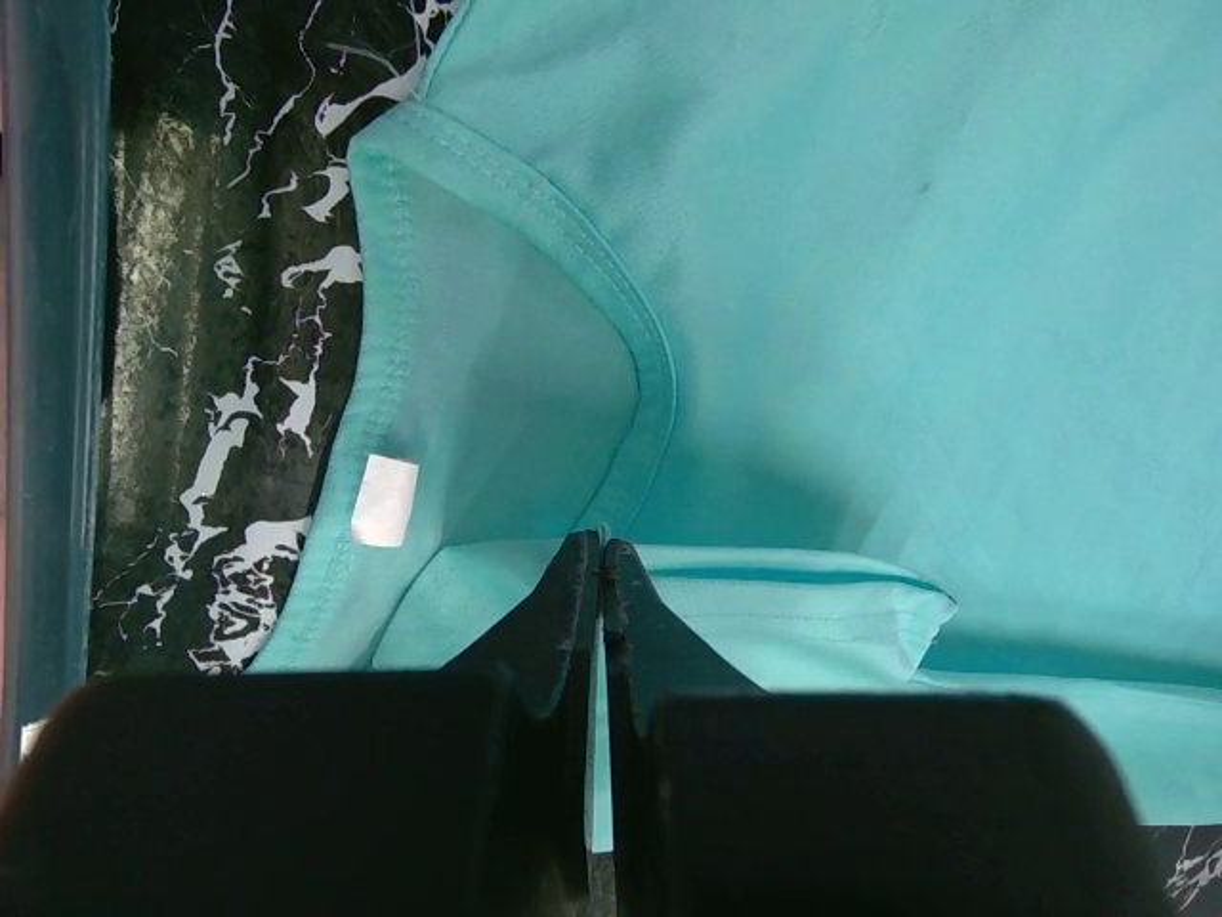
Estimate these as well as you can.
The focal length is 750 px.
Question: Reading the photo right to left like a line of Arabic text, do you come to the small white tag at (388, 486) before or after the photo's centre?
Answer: after

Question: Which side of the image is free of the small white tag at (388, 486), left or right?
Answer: right

